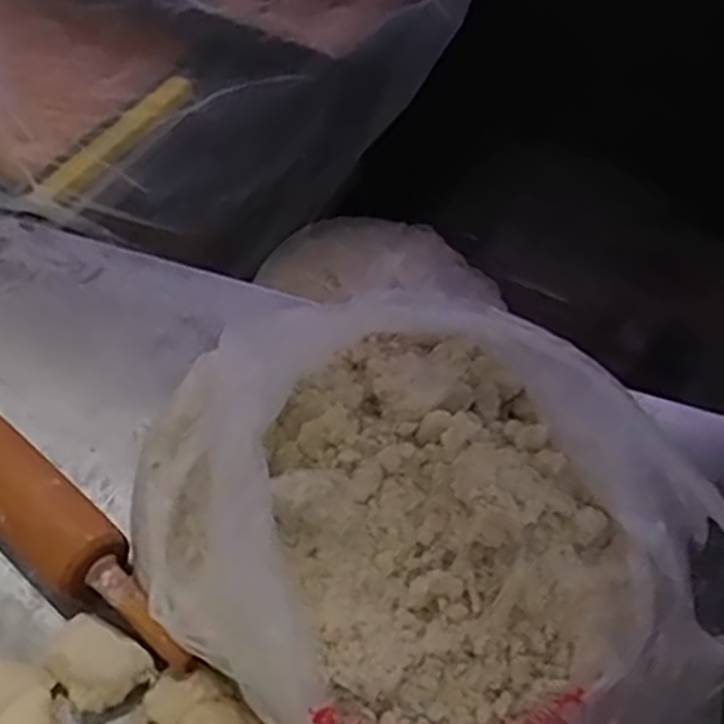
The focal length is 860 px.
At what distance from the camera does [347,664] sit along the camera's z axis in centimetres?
48.2

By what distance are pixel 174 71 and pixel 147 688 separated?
0.712m

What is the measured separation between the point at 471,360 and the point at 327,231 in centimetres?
47.2

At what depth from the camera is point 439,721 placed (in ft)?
1.571

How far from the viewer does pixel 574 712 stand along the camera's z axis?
45.8cm

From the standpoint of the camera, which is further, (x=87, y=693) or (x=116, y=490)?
(x=116, y=490)

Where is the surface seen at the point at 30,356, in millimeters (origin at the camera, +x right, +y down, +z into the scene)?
(-268, -5, 692)

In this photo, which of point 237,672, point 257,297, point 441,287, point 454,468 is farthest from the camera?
point 441,287

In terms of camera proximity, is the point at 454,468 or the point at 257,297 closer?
the point at 454,468

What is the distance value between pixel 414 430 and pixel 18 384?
326 millimetres

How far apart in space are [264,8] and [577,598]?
2.509 ft

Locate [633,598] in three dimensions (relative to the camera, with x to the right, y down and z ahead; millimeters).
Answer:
(154, 135, 488)

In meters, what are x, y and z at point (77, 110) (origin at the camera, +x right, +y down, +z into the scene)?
(-0.308, -0.273, 0.930)

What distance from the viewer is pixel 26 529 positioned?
0.541m

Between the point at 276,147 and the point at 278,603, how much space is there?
644 millimetres

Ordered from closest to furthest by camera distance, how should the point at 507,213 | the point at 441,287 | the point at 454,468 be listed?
the point at 454,468, the point at 441,287, the point at 507,213

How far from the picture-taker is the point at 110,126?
0.884 meters

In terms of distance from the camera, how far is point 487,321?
0.562 metres

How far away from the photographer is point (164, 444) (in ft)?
1.846

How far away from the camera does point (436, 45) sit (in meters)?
0.985

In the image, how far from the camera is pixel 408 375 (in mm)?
601

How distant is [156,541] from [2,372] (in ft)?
0.841
